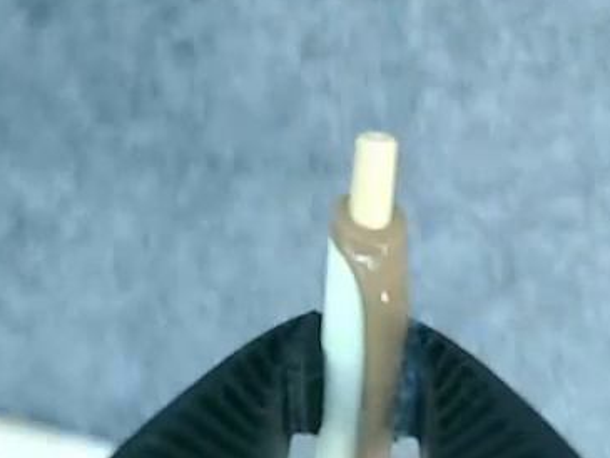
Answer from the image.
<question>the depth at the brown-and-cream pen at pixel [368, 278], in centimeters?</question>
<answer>about 11.1 centimeters</answer>
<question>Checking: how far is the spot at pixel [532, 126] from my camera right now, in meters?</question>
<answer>about 0.156 meters</answer>
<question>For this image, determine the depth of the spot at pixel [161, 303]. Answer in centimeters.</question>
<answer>about 19.6 centimeters</answer>
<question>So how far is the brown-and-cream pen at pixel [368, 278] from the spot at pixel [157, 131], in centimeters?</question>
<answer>about 7.5 centimeters</answer>
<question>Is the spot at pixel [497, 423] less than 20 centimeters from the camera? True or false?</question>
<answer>true</answer>
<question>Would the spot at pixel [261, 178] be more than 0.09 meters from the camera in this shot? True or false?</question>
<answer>true</answer>
